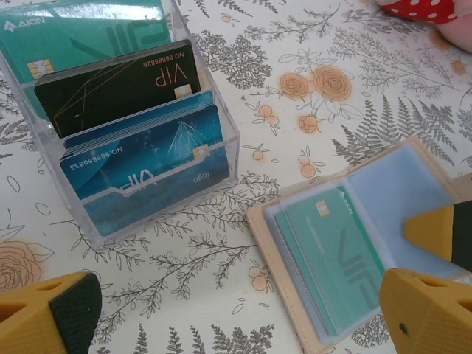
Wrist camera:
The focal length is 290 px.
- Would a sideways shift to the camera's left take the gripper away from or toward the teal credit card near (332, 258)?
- away from
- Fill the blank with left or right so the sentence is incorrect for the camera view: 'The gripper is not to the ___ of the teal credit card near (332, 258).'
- left
